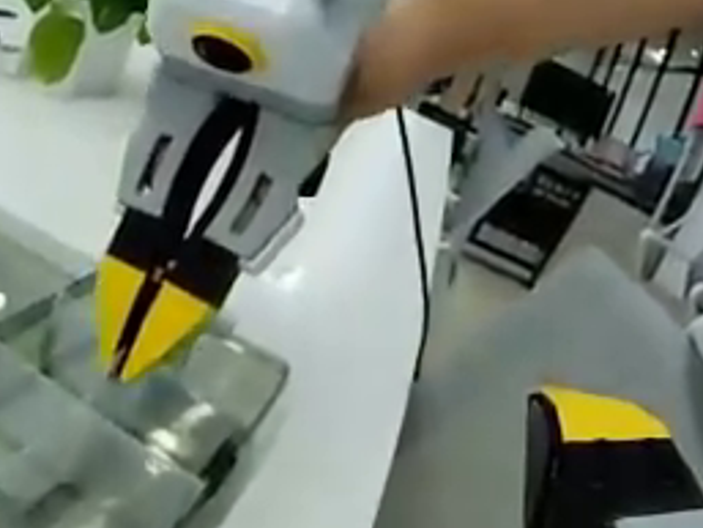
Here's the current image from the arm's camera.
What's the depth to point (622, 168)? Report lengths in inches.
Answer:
124.7
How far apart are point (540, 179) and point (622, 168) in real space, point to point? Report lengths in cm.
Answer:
63.9
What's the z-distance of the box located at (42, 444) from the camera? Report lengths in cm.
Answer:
22.2
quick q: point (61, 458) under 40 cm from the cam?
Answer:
Yes
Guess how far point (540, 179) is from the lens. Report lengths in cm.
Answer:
299.9
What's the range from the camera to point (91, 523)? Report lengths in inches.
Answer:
8.2
